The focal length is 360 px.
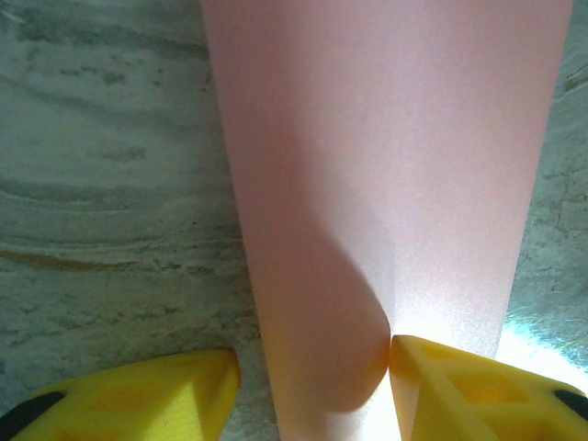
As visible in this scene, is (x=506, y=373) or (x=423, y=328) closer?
(x=506, y=373)

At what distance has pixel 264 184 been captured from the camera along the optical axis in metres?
0.072

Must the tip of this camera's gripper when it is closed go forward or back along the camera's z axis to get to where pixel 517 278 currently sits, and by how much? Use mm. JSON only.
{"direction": "forward", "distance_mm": 27}

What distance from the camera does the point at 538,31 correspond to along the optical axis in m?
0.082

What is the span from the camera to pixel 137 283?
0.237ft

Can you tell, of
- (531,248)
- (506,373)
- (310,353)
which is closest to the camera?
(506,373)

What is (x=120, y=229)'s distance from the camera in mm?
67

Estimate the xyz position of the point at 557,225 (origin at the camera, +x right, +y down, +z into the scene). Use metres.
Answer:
(0.084, 0.001, 0.116)

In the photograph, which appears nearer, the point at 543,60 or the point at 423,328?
the point at 543,60

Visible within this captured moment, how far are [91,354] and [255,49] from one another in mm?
69

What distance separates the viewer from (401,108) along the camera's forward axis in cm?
7.6

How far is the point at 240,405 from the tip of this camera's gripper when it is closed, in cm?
2.3

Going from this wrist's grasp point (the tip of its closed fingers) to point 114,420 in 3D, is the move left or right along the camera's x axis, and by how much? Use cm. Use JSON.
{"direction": "left", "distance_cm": 3.1}

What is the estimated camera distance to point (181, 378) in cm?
7.0

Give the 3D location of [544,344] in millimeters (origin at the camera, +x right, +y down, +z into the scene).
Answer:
(101, 50, 146)

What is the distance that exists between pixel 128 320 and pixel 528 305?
13.1cm

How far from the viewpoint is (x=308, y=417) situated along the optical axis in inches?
3.97

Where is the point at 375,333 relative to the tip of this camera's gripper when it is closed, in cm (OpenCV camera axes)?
(1.9, -0.5, 0.2)

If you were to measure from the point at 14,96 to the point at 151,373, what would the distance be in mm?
54

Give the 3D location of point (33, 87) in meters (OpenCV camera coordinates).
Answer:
(-0.040, -0.020, 0.054)

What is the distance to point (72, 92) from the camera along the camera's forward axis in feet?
0.182

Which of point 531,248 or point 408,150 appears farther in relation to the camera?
point 531,248

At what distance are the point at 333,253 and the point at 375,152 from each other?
0.024 meters

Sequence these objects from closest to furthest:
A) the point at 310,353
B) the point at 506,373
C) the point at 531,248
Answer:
the point at 506,373, the point at 310,353, the point at 531,248

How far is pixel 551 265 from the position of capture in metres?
0.124
